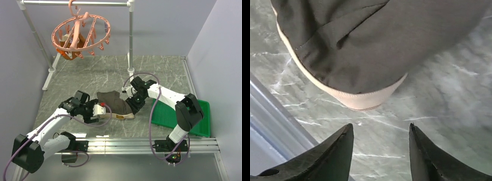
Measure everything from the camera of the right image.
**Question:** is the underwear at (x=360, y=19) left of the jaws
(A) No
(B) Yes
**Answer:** B

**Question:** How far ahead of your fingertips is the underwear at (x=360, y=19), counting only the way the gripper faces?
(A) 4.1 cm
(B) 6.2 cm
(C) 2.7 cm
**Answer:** A

